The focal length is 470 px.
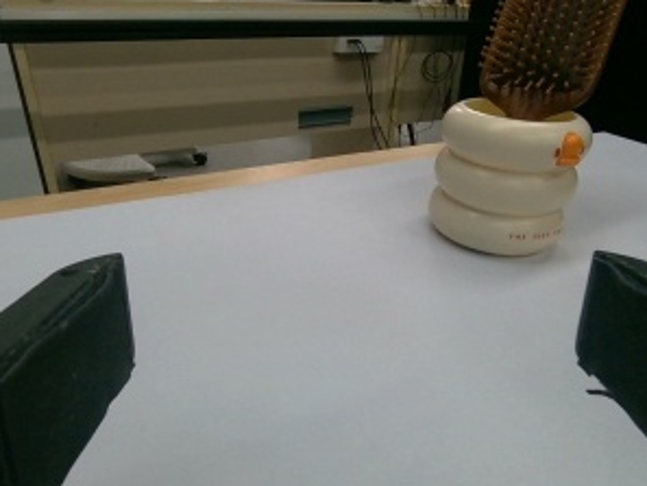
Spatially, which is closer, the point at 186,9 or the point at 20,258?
the point at 20,258

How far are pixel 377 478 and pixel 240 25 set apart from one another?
1093 mm

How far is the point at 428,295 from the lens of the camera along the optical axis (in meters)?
0.309

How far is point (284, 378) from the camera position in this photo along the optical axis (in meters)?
0.237

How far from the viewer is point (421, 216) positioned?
1.357ft

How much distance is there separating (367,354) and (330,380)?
1.14 inches

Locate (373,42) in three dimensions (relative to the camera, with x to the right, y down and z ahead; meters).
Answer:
(0.164, -0.666, 1.575)

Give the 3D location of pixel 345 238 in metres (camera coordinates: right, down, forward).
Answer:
(0.016, -0.003, 0.372)

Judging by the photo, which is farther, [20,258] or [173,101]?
[173,101]

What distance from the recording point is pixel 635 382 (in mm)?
80

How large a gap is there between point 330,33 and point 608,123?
684 millimetres

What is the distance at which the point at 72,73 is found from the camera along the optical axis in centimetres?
122.5

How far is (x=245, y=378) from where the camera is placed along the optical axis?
23.5 centimetres

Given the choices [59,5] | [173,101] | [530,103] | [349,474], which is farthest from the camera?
[173,101]

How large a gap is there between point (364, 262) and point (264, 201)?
0.131m

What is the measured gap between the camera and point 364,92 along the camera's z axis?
1668 mm

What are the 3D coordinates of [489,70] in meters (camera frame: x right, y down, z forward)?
(0.128, -0.133, 0.370)

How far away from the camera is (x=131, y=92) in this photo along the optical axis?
52.06 inches

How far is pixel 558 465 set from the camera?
0.661ft

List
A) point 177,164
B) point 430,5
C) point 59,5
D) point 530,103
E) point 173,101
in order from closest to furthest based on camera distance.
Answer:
point 530,103, point 59,5, point 173,101, point 430,5, point 177,164

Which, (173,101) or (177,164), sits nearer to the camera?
(173,101)

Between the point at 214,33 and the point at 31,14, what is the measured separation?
0.443 m

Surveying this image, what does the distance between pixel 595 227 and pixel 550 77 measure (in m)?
0.141
